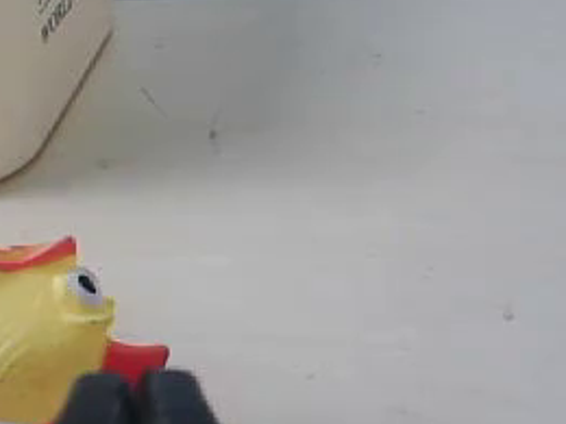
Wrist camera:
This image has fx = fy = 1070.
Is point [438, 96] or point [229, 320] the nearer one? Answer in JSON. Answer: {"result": "point [229, 320]"}
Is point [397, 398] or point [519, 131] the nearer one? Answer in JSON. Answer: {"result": "point [397, 398]"}
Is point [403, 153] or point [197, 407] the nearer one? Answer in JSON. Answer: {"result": "point [197, 407]"}
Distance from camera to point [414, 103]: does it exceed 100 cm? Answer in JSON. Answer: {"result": false}
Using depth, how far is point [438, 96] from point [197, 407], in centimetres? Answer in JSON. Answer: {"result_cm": 47.9}
